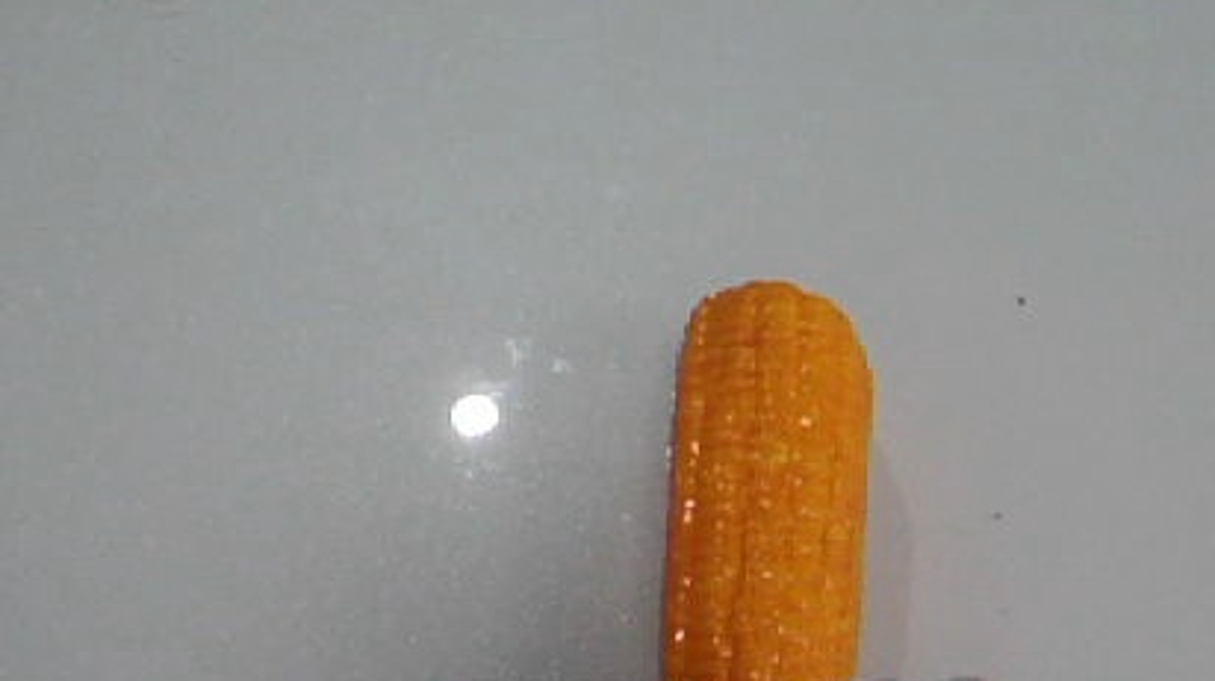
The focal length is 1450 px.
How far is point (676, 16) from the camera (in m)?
0.442
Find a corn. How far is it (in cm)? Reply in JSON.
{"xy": [762, 594], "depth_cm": 29.4}
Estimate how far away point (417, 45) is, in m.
0.439
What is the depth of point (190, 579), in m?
0.347
